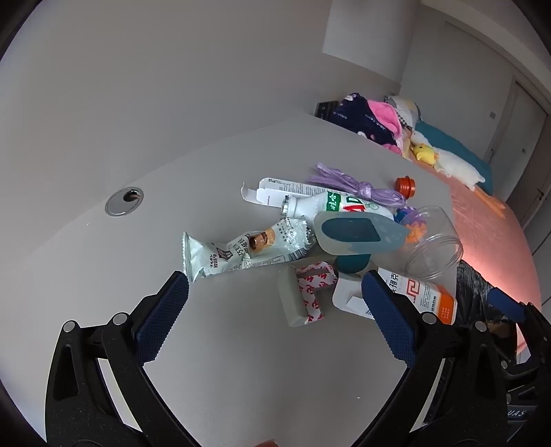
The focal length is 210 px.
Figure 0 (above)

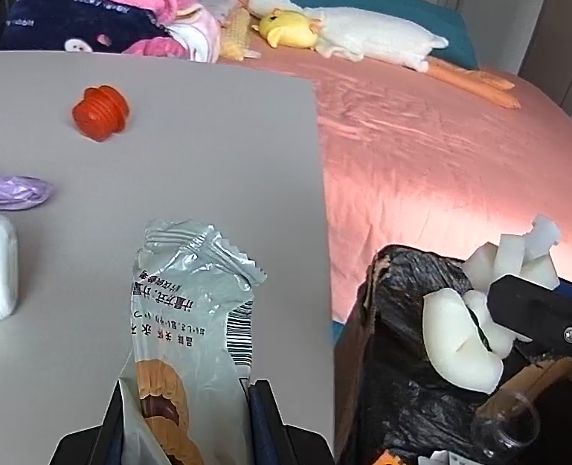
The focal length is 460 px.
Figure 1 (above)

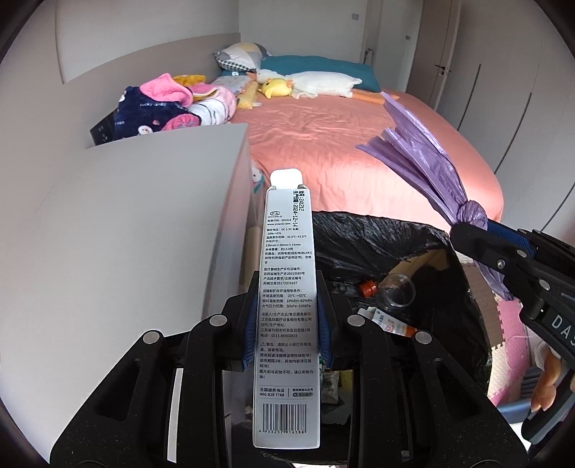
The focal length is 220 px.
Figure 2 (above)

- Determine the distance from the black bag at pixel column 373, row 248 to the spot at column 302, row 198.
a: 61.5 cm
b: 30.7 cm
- b
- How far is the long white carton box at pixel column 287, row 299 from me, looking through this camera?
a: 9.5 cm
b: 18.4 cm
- a
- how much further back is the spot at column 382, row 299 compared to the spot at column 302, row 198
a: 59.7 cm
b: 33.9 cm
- b
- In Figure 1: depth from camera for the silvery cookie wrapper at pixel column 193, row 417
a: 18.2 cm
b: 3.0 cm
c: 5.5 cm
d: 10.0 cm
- d
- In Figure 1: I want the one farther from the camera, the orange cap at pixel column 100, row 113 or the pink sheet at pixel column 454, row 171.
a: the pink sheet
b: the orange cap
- a
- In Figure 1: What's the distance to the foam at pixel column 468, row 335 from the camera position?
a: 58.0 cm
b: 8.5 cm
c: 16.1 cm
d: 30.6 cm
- c
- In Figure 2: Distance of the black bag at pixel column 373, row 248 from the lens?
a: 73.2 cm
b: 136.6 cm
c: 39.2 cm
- c
